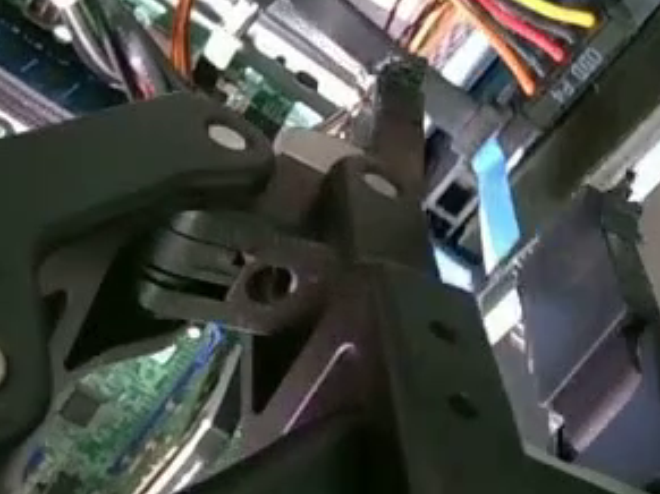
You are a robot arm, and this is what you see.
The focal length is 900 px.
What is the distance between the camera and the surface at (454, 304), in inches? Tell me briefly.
The surface at (454, 304) sits 3.7in from the camera.

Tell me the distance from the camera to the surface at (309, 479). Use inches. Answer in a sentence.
The range from the camera to the surface at (309, 479) is 3.0in.

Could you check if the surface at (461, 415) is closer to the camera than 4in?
yes

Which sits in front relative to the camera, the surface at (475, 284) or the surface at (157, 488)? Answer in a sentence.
Of the surface at (475, 284) and the surface at (157, 488), the shallower in depth is the surface at (475, 284).

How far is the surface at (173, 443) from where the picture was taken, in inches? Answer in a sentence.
The distance from the camera to the surface at (173, 443) is 12.9in.

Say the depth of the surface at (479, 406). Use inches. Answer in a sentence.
In this image, the depth of the surface at (479, 406) is roughly 3.2in.

